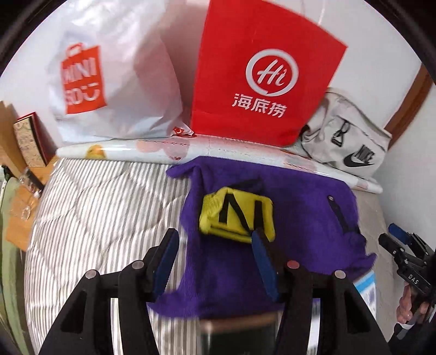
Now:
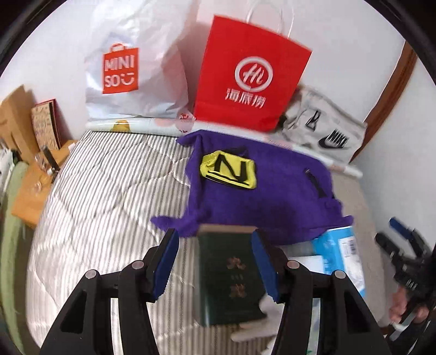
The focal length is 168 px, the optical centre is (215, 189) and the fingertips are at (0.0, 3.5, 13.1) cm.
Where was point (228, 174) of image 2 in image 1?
[237, 223]
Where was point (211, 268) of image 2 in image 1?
out of view
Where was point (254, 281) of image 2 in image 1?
out of view
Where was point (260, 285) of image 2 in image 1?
out of view
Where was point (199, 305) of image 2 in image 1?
out of view
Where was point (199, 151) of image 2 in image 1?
[198, 192]
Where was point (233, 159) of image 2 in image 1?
[245, 198]
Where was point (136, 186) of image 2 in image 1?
[118, 243]
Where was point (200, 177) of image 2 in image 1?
[200, 235]
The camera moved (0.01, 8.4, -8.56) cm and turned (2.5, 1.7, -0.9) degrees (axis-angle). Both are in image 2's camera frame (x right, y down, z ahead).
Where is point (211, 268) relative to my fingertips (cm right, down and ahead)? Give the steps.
Match in image 1: out of view, so can't triangulate
Estimated depth ≈ 16.8 cm
Right of the camera ≈ -0.4 cm
Down from the camera ≈ 8.5 cm
From the fingertips = (right, down, depth) − fingertips = (-0.4, 8.5, 16.8) − (0.0, 3.5, 13.1) = (-0.4, 5.0, 3.7) cm
Would closing now pinch that exact spot? no
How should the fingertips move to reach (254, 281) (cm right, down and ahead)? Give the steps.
Match in image 1: out of view, so can't triangulate
Estimated depth ≈ 16.8 cm
Right of the camera ≈ 4.4 cm
Down from the camera ≈ 10.5 cm
From the fingertips = (right, down, depth) − fingertips = (4.4, 10.5, 16.8) − (0.0, 3.5, 13.1) = (4.4, 7.0, 3.7) cm
Would closing now pinch that exact spot? no
